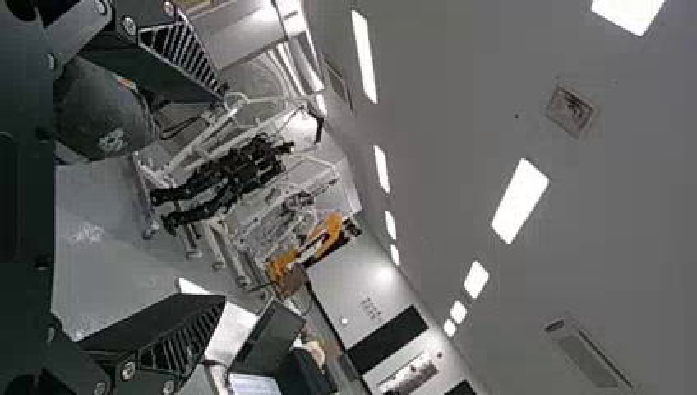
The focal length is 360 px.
Input: From the viewpoint of this shot, is the surface at (549, 257) under 2 m away? Reply YES or NO.
Output: NO
Input: Quick one: the surface at (469, 282) or the surface at (669, 344), which is farther out from the camera?
Output: surface at (469, 282)
Input: What distance separates the surface at (160, 190) from the camera in m? Leave out the unit.
Output: 3.11
Input: What is the distance between the camera and the surface at (469, 208) in m? Leave out the unit.
Output: 4.03
Input: Where along the depth axis is the surface at (587, 234), counting from the camera in m? Leave out the unit.
Output: 2.52
Input: Depth of the surface at (447, 198) from the viewer in m? Leave out the unit.
Output: 4.44
